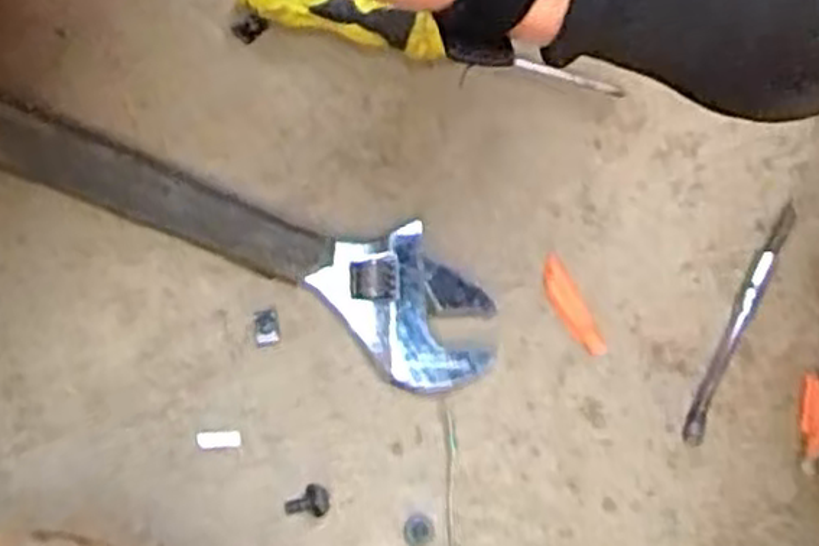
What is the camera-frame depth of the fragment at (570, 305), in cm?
47.2
